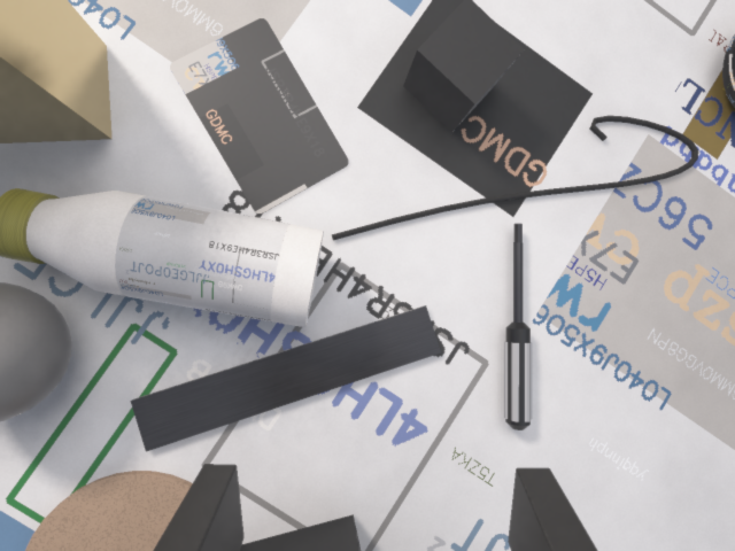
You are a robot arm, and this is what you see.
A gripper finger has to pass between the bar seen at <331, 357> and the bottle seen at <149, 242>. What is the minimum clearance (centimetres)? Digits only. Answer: 1.4
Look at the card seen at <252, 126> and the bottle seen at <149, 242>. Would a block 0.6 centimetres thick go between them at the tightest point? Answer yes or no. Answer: yes
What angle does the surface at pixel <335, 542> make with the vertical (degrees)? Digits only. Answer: 0
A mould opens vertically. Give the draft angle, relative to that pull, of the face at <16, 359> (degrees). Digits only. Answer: 40
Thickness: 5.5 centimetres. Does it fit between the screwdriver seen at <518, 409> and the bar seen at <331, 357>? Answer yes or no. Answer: no
